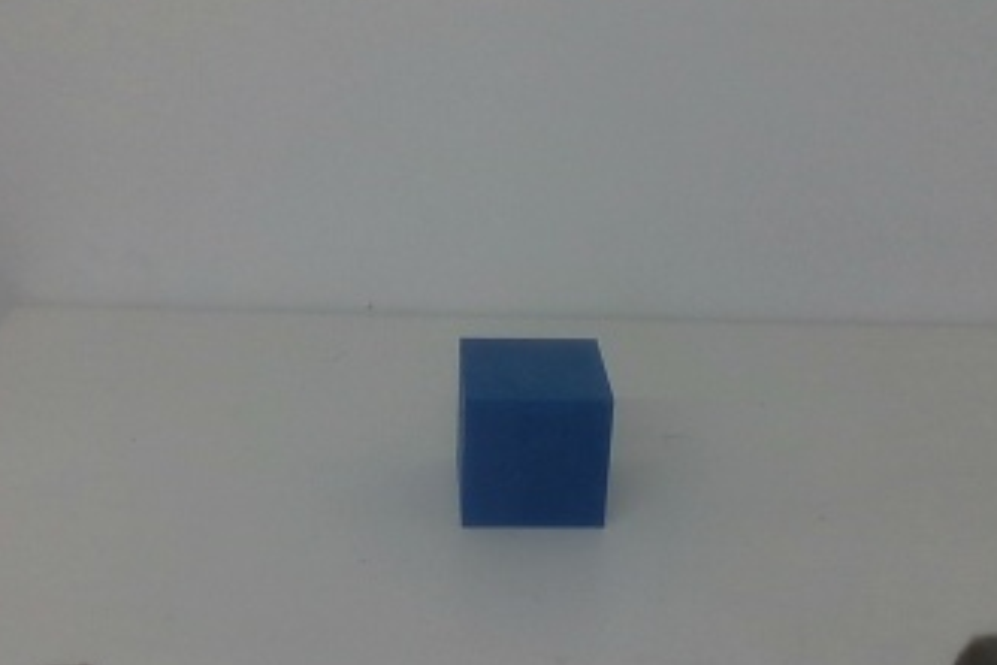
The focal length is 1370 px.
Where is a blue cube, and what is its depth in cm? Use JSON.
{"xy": [536, 427], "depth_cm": 47.0}
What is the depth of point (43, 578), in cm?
45.7
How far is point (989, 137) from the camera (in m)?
0.617
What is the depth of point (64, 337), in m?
0.630
